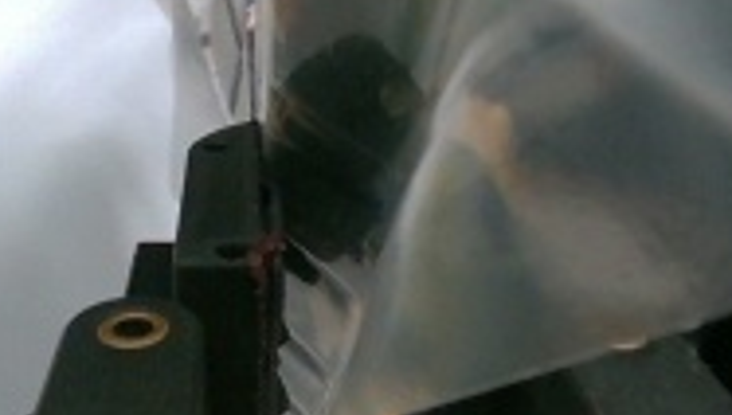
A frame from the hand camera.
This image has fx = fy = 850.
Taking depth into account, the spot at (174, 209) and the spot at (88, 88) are 9.2 cm apart.
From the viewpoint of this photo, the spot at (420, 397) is 8.6 cm away.
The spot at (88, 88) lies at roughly 37.1 cm from the camera.
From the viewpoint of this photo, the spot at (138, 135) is 35.3 cm away.
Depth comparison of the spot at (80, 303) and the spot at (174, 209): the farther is the spot at (174, 209).
